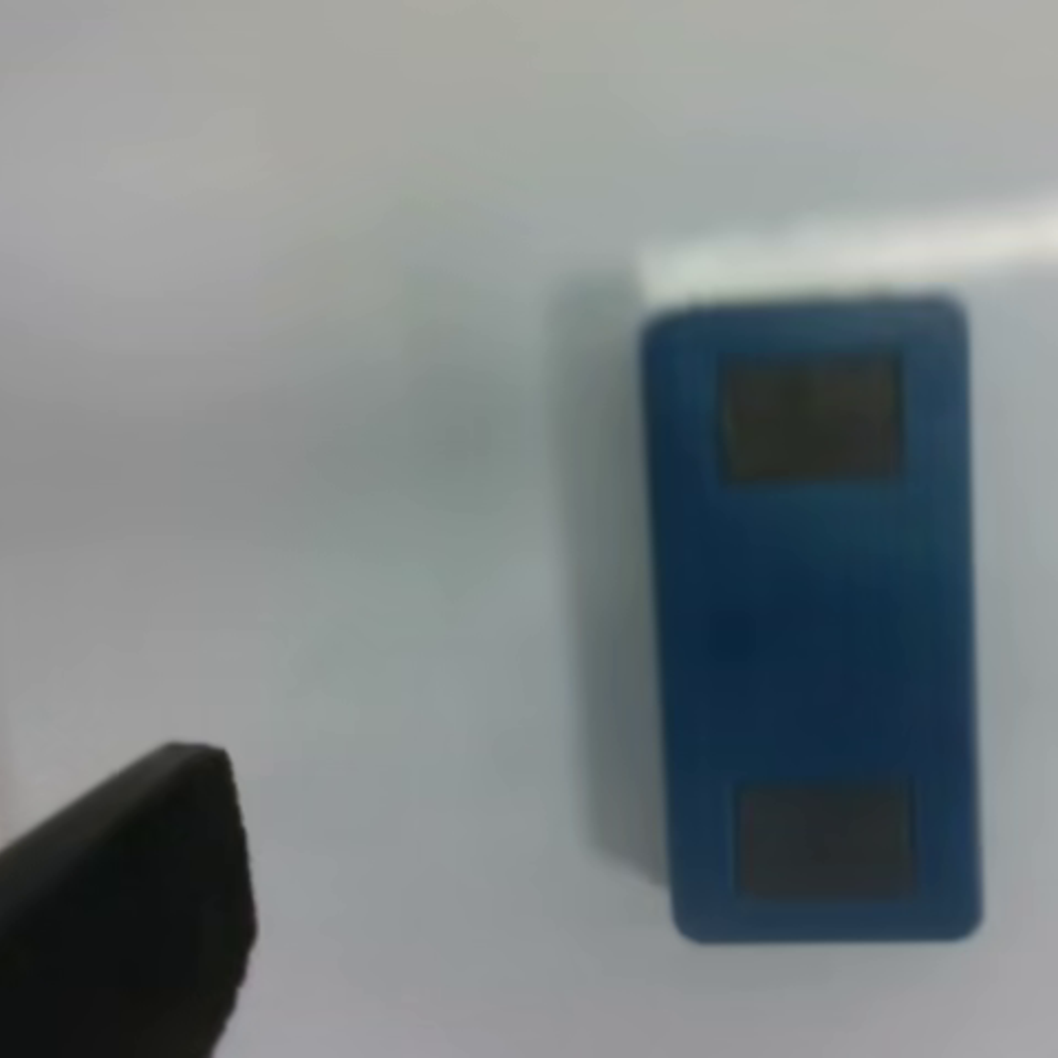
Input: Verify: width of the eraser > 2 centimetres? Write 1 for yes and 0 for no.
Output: 1
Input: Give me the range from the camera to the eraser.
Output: The eraser is at a depth of 20.6 centimetres.
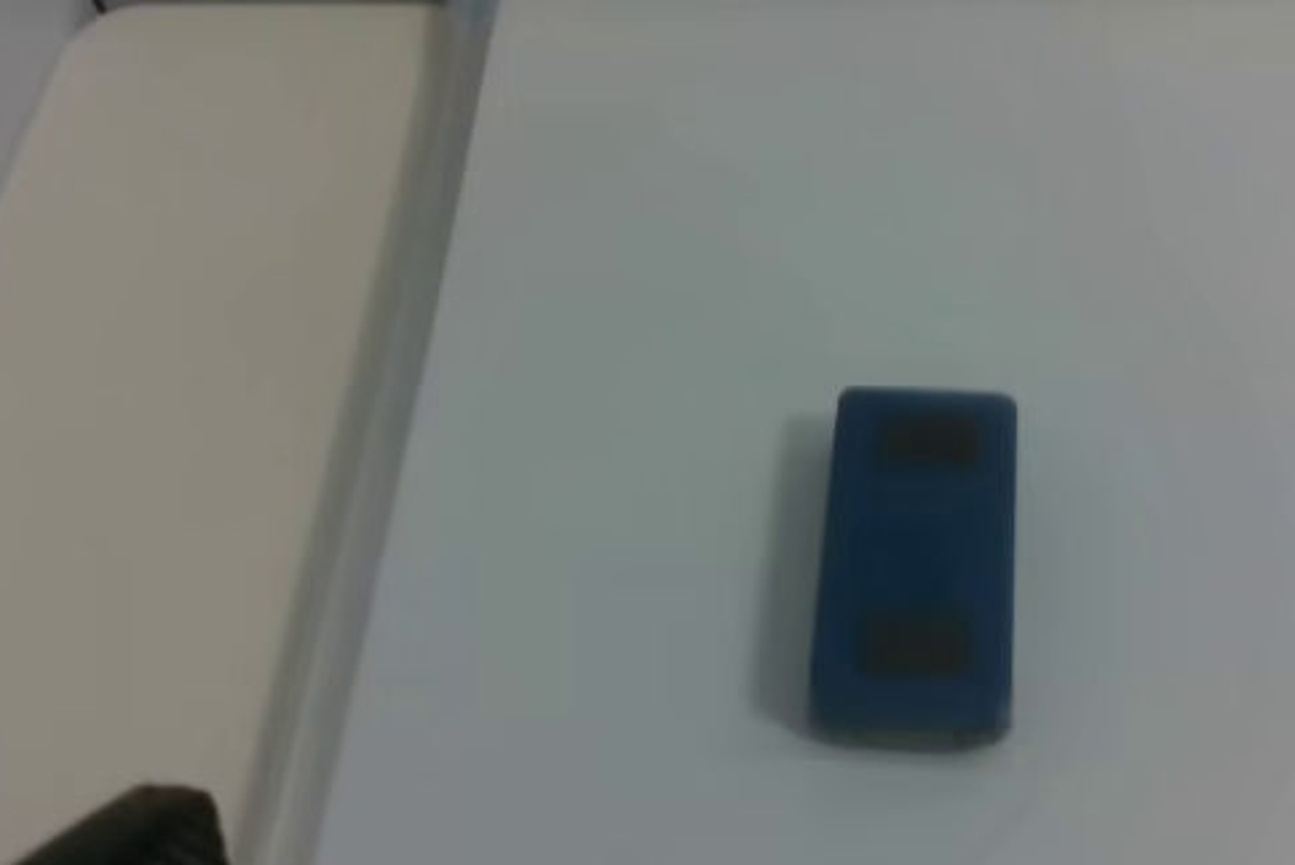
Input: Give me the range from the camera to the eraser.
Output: The eraser is at a depth of 46.1 centimetres.
